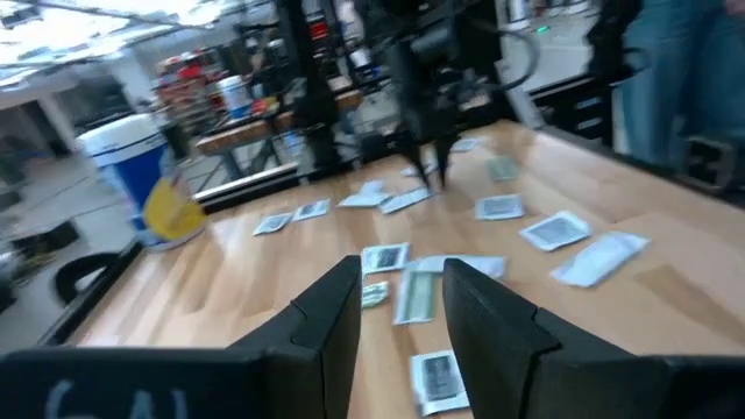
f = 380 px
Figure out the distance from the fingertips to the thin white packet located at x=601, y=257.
about 0.302 m
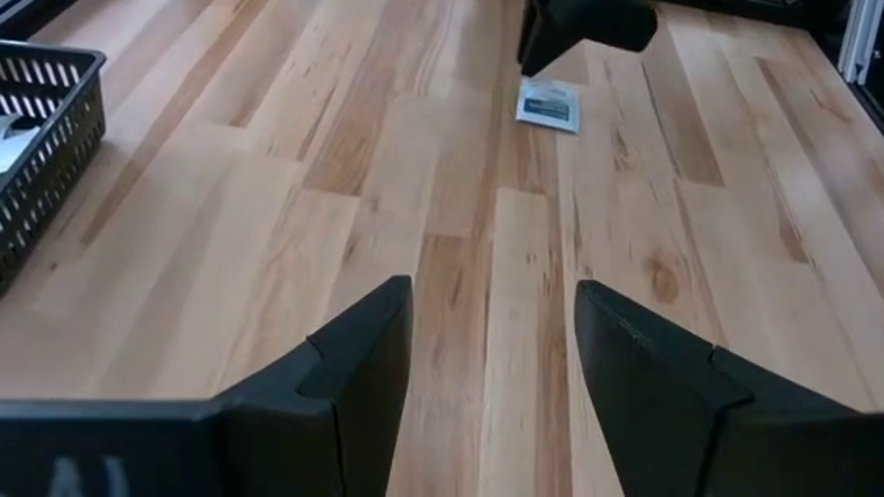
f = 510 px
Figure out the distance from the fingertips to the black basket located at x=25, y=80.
about 0.350 m
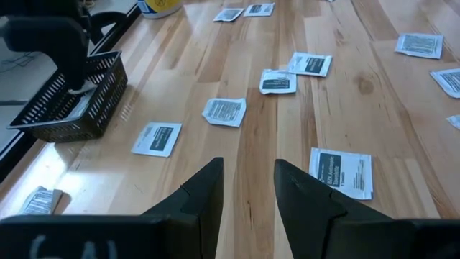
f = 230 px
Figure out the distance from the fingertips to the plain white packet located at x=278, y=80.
about 0.256 m
